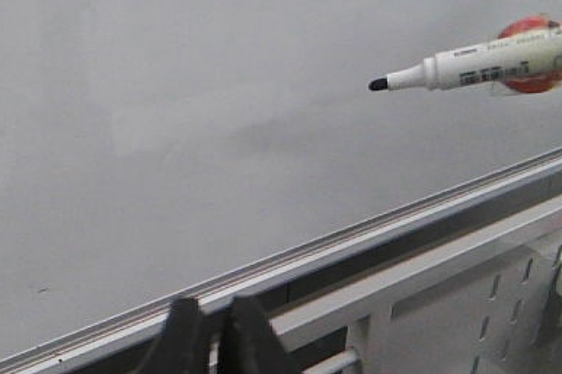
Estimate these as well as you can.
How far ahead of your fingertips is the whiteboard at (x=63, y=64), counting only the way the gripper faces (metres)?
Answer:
roughly 0.176 m
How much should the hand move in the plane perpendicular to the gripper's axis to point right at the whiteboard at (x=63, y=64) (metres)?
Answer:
left: 0.056 m / up: 0.003 m
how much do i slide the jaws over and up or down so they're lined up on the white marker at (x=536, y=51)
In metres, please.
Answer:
right: 0.118 m / up: 0.012 m
